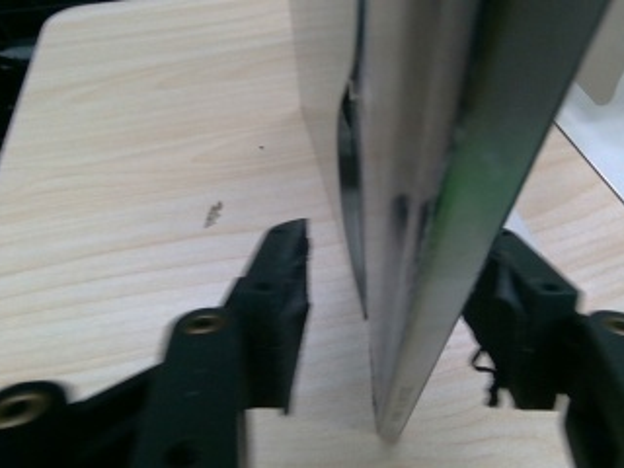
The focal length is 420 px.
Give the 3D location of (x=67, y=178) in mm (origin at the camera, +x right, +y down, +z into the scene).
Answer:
(-124, -28, 226)

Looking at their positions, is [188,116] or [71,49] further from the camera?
[71,49]

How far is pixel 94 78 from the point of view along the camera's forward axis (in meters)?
0.276

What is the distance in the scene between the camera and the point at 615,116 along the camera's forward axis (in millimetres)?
224

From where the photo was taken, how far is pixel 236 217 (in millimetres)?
204

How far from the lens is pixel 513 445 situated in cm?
13.9

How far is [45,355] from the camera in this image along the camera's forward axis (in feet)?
0.564

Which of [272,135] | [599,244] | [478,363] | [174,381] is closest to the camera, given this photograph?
[174,381]

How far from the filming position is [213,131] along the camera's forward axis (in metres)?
0.240

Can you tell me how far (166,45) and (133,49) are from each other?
0.022 metres

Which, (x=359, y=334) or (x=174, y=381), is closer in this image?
(x=174, y=381)

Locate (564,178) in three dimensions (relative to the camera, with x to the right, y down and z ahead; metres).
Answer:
(0.128, -0.028, 0.203)

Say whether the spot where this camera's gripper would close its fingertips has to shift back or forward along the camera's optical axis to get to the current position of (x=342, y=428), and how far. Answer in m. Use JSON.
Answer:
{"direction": "forward", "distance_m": 0.036}

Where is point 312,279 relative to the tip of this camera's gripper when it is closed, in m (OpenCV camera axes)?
(-0.020, 0.013, 0.071)

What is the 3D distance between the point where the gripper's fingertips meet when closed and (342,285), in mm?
70

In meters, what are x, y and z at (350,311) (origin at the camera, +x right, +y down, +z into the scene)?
(0.016, 0.031, 0.172)

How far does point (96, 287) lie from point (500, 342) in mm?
167

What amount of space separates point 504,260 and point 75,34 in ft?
1.101

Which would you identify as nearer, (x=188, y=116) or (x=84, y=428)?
(x=84, y=428)

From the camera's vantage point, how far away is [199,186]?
0.217 meters

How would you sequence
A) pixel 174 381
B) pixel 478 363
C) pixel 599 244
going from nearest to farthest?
pixel 174 381
pixel 478 363
pixel 599 244

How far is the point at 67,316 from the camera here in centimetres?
18.1

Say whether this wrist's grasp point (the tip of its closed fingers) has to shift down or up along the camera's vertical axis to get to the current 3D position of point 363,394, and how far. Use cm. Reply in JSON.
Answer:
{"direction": "down", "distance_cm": 5.2}

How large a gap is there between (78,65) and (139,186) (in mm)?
125

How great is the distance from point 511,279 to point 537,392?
0.022 meters

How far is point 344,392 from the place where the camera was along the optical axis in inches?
6.06
